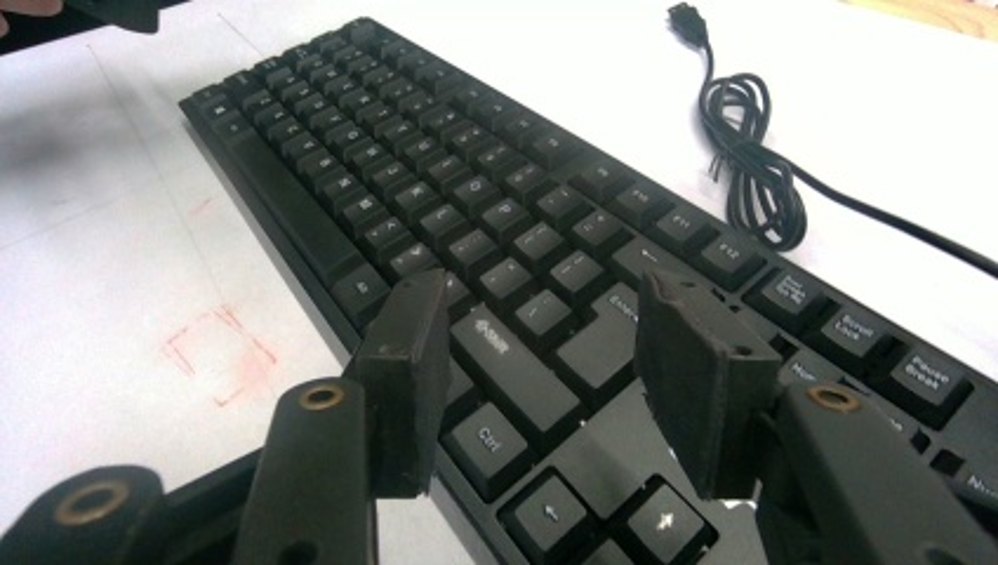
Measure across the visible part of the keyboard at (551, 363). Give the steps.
Real size ~ 13.4 cm
Edges: (455, 527), (657, 185)
Apparent size = sqrt((657 - 455)**2 + (527 - 185)**2) = 397 px
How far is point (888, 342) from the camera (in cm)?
14.2
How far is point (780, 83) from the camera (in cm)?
26.8
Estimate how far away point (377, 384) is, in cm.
7.2
